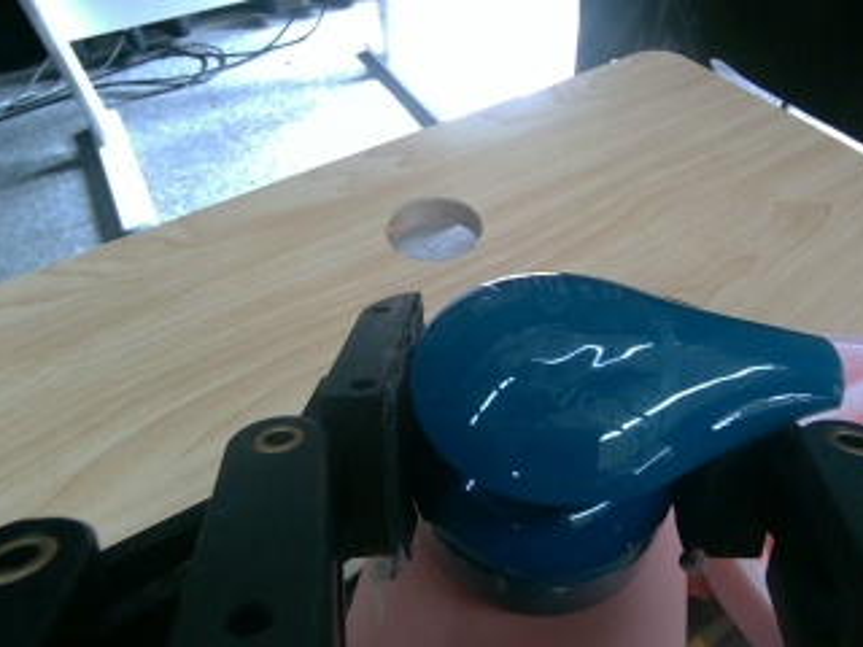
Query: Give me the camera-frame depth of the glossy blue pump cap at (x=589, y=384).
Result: ~75 mm
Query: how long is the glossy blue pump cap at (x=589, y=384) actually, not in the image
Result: ~56 mm
